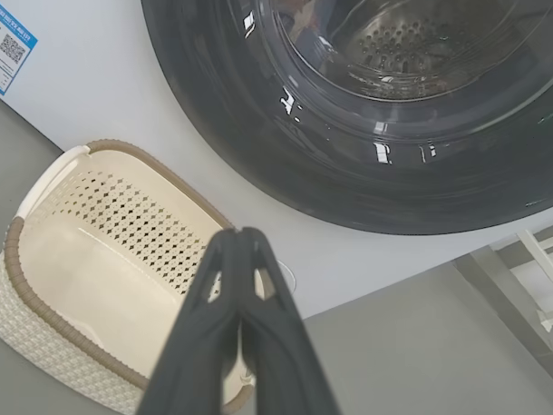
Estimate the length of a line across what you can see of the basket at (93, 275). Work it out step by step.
True size ~ 21.9 cm
Endpoints: (45, 371), (153, 159)
Size in pixels = sqrt((153 - 45)**2 + (371 - 159)**2) = 238 px
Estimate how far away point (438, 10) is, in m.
0.376
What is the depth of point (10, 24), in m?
0.444
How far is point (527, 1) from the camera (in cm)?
34.9
